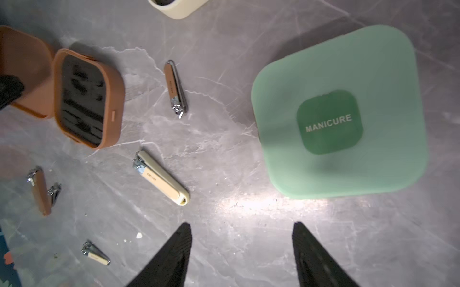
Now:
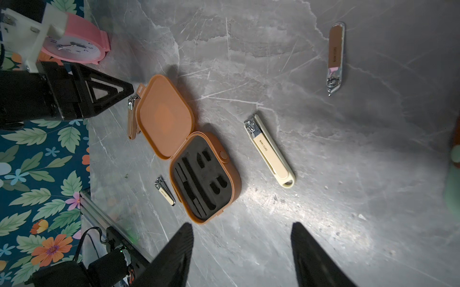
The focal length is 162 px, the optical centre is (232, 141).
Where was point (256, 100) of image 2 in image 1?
[138, 137]
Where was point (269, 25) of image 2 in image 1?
[125, 73]
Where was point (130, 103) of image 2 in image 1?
[30, 179]
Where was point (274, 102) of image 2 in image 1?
[151, 135]
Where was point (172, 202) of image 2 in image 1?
[107, 262]
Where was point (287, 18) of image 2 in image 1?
[134, 65]
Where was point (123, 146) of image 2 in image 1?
[41, 225]
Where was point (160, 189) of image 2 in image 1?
[89, 254]
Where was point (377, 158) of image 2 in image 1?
[230, 155]
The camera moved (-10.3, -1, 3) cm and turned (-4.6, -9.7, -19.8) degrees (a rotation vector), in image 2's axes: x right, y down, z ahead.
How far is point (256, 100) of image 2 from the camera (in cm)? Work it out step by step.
Same point in image 1: (138, 137)
Lens distortion: small
Without the rotation = (138, 137) rotated by (4.6, 9.7, 19.8) degrees = (179, 100)
Parallax in x = 179 − 256 = -77 px
Pixels from centre = 179 − 232 = -53 px
Depth = (focal length × move right − pixels from centre × move ahead) / parallax = (162 × (-10.3) − (-53) × 3) / (-77) = (-1668.6 − (-159)) / (-77) = -1509.6 / (-77) = 19.6 cm
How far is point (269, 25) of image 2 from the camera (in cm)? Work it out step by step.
Same point in image 1: (125, 73)
Lens distortion: small, but non-square pixels can throw off triangulation
Estimated depth ≈ 17.9 cm
